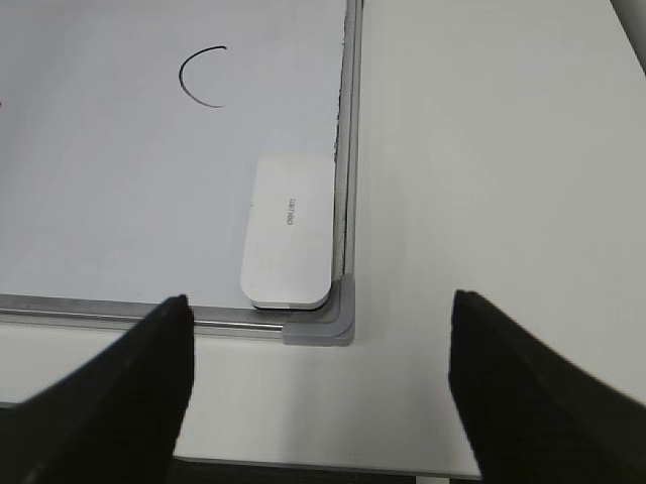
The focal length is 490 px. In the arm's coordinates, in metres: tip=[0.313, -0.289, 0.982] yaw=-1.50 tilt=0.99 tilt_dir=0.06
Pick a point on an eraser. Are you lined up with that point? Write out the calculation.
Eraser: at (289, 245)
Spot straight below the gripper: (311, 453)
Offset right in the picture ≈ -0.015 m
Offset up in the picture ≈ 0.127 m
Picture right, in the arm's axes = (cos(yaw), sin(yaw)) = (cos(-1.50), sin(-1.50)) = (0.071, -0.997)
Picture up, in the arm's axes = (-sin(yaw), cos(yaw)) = (0.997, 0.071)
Move = offset right × picture right + offset up × picture up = -0.015 × (0.071, -0.997) + 0.127 × (0.997, 0.071) = (0.126, 0.024) m
Target = tip + move = (0.313, -0.289) + (0.126, 0.024) = (0.439, -0.265) m
Length of the move = √(0.126² + 0.024²) = 0.128 m
Lined up (within 0.02 m)? 0.128 ≥ 0.02, so no
